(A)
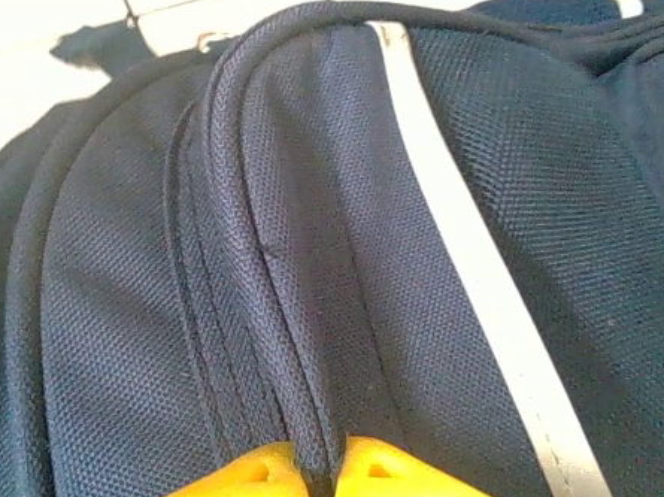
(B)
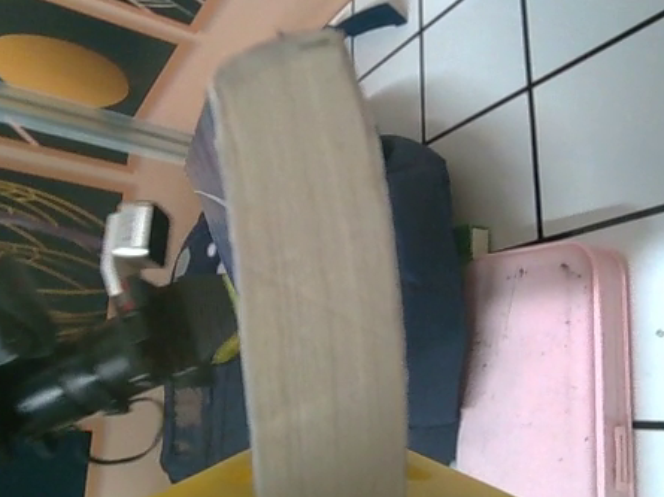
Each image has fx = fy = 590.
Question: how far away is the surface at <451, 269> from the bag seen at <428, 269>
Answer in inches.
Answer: 0.5 inches

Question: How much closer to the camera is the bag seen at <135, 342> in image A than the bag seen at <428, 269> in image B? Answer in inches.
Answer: 8.1 inches

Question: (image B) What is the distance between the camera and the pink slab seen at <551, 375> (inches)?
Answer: 11.3 inches

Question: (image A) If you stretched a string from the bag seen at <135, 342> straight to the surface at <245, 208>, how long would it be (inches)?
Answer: 1.4 inches

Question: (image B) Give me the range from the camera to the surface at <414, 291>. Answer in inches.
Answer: 12.3 inches

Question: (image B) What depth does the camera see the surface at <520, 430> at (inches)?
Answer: 11.7 inches

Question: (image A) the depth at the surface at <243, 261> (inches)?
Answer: 4.0 inches

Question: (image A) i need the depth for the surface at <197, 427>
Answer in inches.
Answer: 4.2 inches

